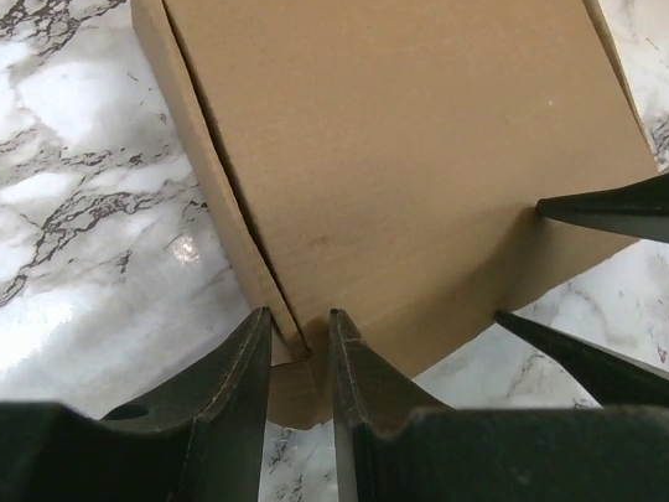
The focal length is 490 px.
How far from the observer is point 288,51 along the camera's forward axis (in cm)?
16.3

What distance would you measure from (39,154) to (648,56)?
1.113 feet

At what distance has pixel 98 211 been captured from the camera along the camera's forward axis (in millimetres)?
160

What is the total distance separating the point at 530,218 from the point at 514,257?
17mm

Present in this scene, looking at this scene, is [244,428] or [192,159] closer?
[244,428]

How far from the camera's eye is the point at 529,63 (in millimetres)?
206

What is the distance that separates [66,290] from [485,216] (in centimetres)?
14.7

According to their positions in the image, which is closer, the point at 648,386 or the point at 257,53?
the point at 648,386

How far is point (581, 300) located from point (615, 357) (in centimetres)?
12.0

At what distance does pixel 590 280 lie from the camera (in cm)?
25.2

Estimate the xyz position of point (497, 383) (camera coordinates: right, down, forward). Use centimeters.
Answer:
(7.3, 5.9, 21.7)

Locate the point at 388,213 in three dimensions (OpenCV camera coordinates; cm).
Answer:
(1.8, -1.3, 16.7)

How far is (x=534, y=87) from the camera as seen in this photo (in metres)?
0.20

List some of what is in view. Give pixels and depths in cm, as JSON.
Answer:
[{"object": "box", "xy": [416, 118], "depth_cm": 17.8}]

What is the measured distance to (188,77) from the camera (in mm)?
150

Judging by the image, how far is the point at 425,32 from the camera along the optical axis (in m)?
0.19

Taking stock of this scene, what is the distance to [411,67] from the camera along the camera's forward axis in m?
0.18

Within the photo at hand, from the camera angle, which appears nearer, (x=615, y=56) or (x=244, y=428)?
(x=244, y=428)
